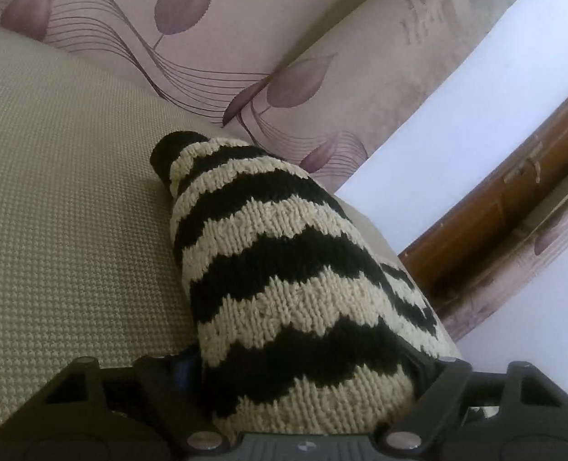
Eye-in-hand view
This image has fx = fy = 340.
<question>At what distance from the camera does pixel x=429, y=197 appear?</question>
<answer>About 0.738 m.</answer>
<question>Which sits further from the lens, pixel x=367, y=37 or pixel x=447, y=389?</question>
<answer>Pixel x=367, y=37.</answer>
<question>Tell me which of pixel x=243, y=12 and pixel x=377, y=222 sits nearer to the lens.</question>
<answer>Pixel x=243, y=12.</answer>
<question>So how far away from us is pixel x=166, y=168 in this picture?</question>
<answer>About 0.183 m.</answer>
<question>How much distance separates the camera from pixel x=514, y=334?</question>
<answer>About 1.164 m.</answer>
